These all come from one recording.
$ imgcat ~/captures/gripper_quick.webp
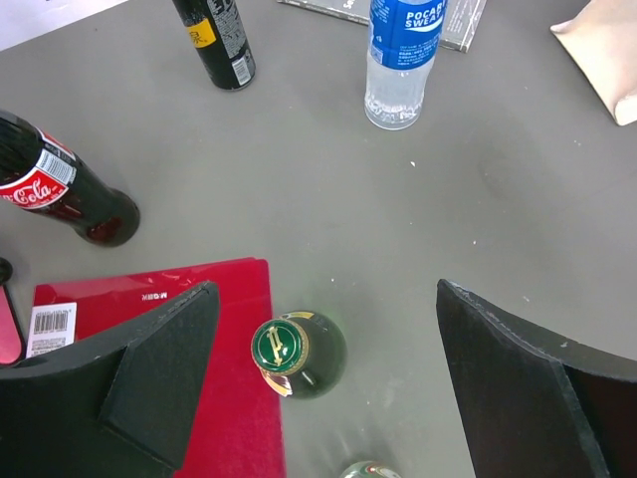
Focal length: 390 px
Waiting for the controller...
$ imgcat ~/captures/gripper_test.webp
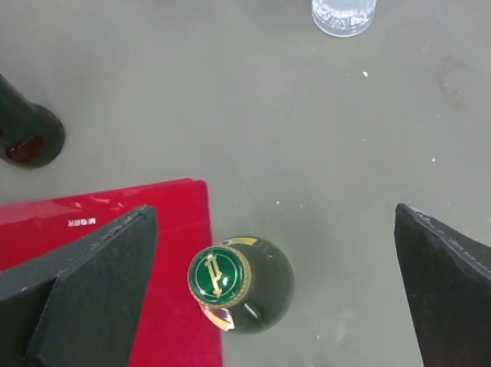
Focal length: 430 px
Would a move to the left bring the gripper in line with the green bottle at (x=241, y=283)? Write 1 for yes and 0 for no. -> 1
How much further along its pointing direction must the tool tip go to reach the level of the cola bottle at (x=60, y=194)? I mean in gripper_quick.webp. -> Around 5.6 inches forward.
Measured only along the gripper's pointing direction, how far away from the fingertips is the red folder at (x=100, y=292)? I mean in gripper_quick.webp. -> About 5.0 inches.
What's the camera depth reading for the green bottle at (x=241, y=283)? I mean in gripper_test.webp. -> It's roughly 7.5 inches from the lens.
